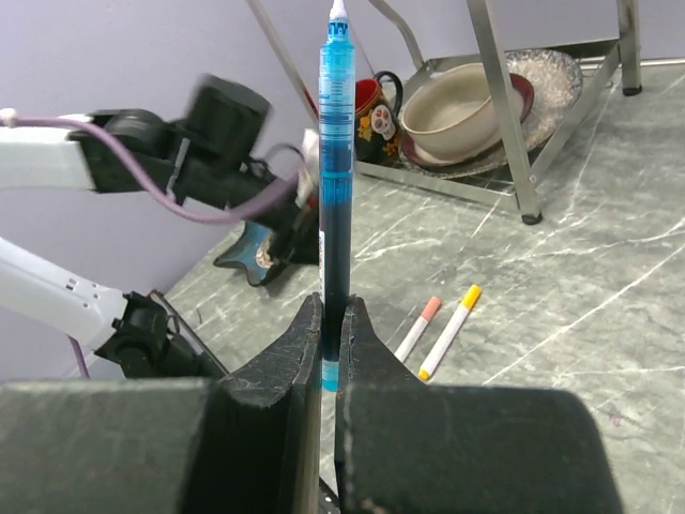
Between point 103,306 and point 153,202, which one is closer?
point 103,306

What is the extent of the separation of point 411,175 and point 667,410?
1.412 ft

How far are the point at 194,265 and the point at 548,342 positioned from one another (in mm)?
708

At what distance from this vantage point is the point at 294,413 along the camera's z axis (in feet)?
0.178

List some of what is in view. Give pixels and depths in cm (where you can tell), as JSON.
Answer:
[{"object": "bowl", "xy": [471, 107]}, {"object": "blue pen", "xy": [336, 161], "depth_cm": 11.5}]

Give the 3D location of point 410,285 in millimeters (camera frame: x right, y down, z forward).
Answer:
(77, 39, 540)

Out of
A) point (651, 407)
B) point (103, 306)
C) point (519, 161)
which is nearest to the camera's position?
point (651, 407)

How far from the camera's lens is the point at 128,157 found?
1.198 ft

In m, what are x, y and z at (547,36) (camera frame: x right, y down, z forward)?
(0.328, -0.363, 0.694)

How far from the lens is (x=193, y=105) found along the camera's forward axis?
367 millimetres

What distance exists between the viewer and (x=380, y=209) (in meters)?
0.681

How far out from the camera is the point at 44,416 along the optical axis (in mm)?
33

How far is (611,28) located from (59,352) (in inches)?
42.30

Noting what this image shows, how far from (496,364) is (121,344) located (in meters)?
0.435

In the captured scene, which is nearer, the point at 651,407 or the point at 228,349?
the point at 651,407

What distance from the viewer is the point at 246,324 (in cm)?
64.1

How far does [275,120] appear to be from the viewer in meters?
0.912

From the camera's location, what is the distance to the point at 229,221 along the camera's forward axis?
1.395 ft
